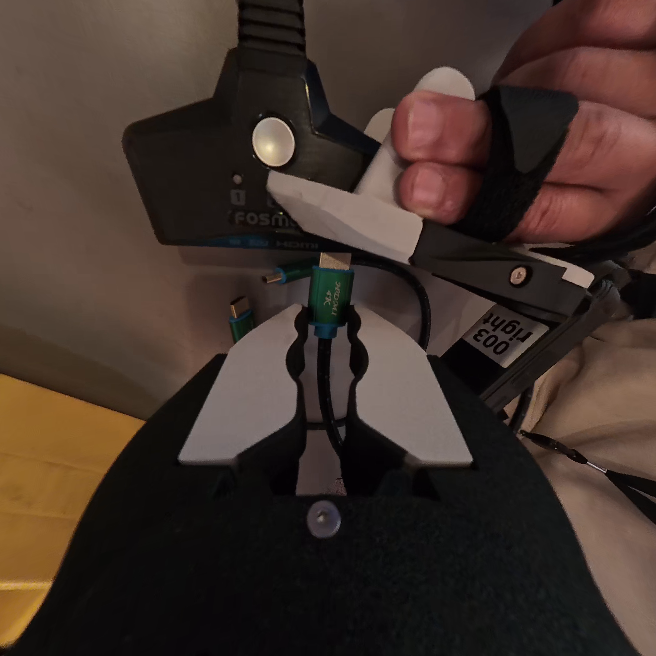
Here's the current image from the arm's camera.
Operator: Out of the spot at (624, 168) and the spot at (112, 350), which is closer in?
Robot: The spot at (624, 168).
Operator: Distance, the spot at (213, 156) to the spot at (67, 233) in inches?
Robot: 4.0 inches.
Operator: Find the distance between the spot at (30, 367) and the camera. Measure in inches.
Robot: 6.1 inches.
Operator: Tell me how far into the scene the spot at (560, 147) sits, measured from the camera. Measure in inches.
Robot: 3.0 inches.
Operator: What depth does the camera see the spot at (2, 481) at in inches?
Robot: 4.5 inches.
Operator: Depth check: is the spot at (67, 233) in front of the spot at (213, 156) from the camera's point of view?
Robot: No.
